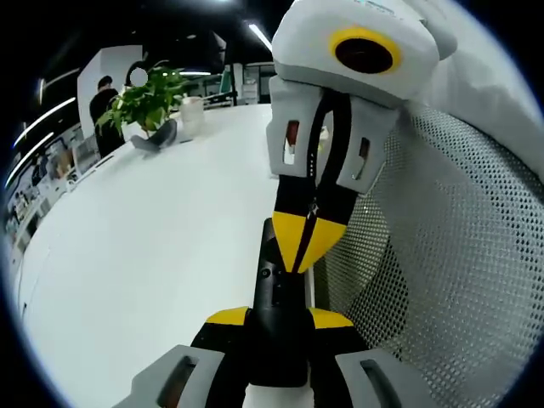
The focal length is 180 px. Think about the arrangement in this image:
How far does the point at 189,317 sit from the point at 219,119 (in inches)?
35.63

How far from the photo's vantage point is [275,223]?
11.8cm

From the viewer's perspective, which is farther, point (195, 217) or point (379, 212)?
point (195, 217)

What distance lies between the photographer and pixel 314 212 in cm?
11.6

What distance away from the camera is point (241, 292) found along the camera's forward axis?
14.0 centimetres

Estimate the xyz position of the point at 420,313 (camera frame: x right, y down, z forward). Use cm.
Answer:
(10.8, 7.2, 9.4)

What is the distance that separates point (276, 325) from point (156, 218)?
0.216 meters

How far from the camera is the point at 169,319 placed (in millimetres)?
115

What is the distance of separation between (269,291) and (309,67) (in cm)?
13.7

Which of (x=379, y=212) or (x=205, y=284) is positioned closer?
(x=205, y=284)

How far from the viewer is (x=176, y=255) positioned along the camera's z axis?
0.545 ft

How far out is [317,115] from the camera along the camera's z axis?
92 millimetres

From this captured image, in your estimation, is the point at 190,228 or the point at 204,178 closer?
the point at 190,228

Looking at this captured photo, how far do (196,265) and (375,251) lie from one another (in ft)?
0.579

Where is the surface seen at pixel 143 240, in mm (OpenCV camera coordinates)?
(-176, 26, 178)

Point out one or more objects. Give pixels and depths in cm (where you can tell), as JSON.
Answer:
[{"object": "potted plant", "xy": [147, 97]}, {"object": "long white table", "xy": [154, 246], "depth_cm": 17.3}]

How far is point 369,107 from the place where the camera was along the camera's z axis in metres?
0.081

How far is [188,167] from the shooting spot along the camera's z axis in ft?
1.085
